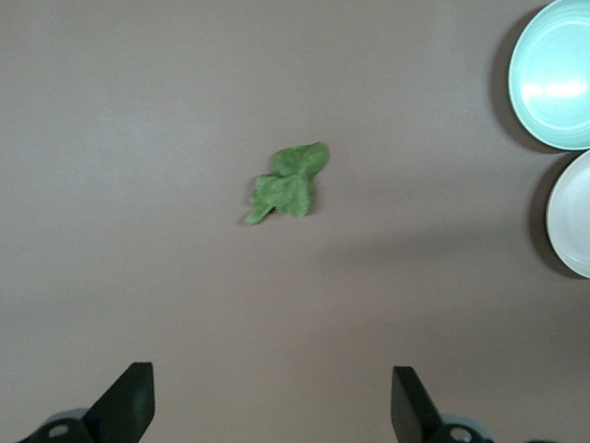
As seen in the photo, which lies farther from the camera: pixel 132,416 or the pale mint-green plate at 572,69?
pale mint-green plate at 572,69

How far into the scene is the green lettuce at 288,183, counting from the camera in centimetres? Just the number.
52.6

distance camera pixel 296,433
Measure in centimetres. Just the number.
61.6

